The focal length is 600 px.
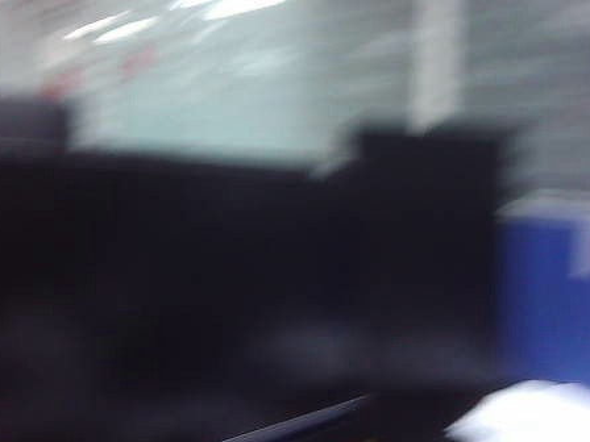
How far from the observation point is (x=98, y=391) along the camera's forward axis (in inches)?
23.60

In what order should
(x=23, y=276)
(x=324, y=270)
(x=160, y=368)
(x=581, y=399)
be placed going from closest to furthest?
(x=23, y=276) → (x=160, y=368) → (x=324, y=270) → (x=581, y=399)

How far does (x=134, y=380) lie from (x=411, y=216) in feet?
1.52

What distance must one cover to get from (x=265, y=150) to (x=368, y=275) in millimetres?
830

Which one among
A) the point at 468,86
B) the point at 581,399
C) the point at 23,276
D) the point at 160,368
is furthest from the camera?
the point at 468,86

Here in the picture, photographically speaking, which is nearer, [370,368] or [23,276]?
[23,276]

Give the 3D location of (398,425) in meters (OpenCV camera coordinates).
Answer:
(0.160, 0.317, 0.933)

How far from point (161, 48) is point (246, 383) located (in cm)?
151.7

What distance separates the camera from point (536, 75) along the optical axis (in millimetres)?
1064

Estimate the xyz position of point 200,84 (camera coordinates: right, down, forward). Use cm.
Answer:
(-28.9, -41.9, 182.8)

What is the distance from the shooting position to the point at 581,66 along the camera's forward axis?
1.01 m

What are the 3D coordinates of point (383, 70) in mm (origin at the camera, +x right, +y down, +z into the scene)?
(196, -333, 1328)

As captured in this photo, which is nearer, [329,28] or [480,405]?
[480,405]

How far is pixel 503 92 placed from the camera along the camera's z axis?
43.56 inches

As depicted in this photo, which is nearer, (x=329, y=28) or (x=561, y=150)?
(x=561, y=150)

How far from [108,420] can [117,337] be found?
86 mm

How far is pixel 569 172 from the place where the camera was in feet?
3.34

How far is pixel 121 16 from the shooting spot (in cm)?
214.1

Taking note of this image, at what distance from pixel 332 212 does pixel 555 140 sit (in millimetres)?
477

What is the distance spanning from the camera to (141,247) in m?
0.61

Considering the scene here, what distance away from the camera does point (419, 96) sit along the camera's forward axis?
48.52 inches

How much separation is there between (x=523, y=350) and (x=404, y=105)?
1.826 feet

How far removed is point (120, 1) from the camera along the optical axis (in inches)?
84.60
